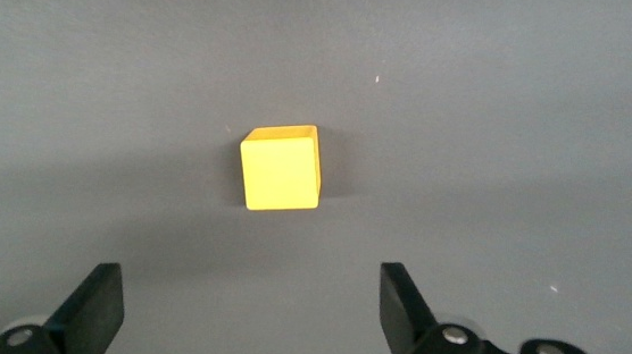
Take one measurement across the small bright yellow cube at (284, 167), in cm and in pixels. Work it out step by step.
Physical size ~ 5.1 cm
Opposite edges: (244, 169), (319, 166)
Size in the image = sqrt((319 - 244)**2 + (169 - 166)**2) = 75 px
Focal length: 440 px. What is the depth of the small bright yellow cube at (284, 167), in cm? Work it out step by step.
Depth = focal length * physical size / size in the image = 440 * 5.1 / 75 = 29.9 cm
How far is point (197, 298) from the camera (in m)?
0.37
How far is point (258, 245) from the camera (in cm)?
36.1
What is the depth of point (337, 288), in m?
0.37
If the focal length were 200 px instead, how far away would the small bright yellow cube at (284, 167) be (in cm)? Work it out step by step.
Depth = focal length * physical size / size in the image = 200 * 5.1 / 75 = 13.6 cm
